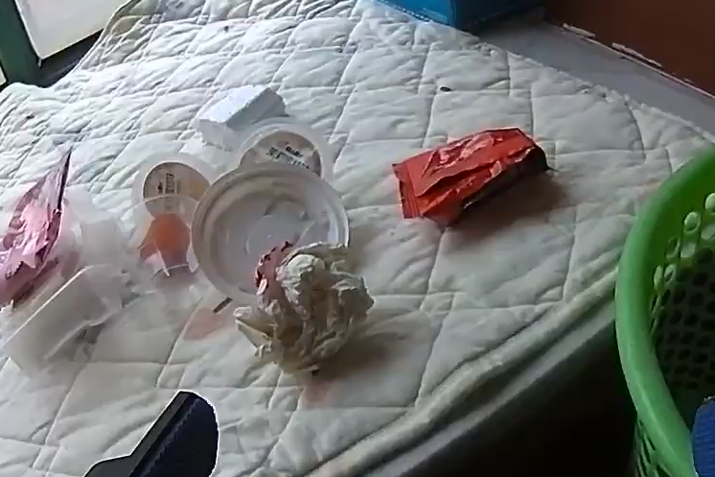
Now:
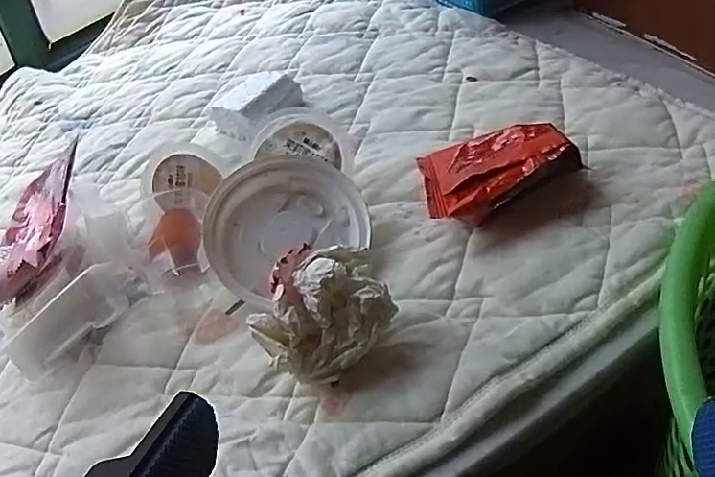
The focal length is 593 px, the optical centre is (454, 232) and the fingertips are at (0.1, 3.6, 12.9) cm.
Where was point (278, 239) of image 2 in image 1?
[262, 241]
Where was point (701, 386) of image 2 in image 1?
[658, 374]
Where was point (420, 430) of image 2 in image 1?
[396, 414]
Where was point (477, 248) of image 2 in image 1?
[449, 246]
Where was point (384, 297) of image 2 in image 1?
[361, 289]
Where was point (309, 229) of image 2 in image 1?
[291, 232]
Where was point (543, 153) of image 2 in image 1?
[510, 155]
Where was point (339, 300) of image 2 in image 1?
[319, 293]
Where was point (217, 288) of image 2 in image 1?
[206, 288]
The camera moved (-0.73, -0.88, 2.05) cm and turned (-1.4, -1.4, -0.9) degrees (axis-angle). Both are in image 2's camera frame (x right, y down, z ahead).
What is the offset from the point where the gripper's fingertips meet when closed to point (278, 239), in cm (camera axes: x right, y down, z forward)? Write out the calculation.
Match in image 1: (262, 241)
Lens distortion: small
Corrected for the turn = (262, 241) rotated by (1.4, 1.4, 0.9) degrees = (278, 224)
Disparity in y = 224 − 239 = -15 px
Pixels from centre = 224 − 232 = -8 px
Depth = (focal length × move down − pixels from centre × move ahead) ÷ disparity = (593 × (-0.88) − (-8) × 2.05) ÷ (-15) = (-521.84 − (-16.4)) ÷ (-15) = -505.44 ÷ (-15) = 33.7 cm
Right of the camera ≈ -10.3 cm
Down from the camera ≈ 0.4 cm
Offset = (right, down, depth) − fingertips = (-10.3, 0.4, 33.7) − (0.1, 3.6, 12.9) = (-10.4, -3.2, 20.8) cm
Between the fingers? no
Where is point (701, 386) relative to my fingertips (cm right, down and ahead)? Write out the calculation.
Match in image 1: (658, 374)
Lens distortion: too large to triangulate
Depth by eye ≈ 19.4 cm
Right of the camera ≈ 8.8 cm
Down from the camera ≈ 5.5 cm
Offset = (right, down, depth) − fingertips = (8.8, 5.5, 19.4) − (0.1, 3.6, 12.9) = (8.7, 1.9, 6.5) cm
Between the fingers? no
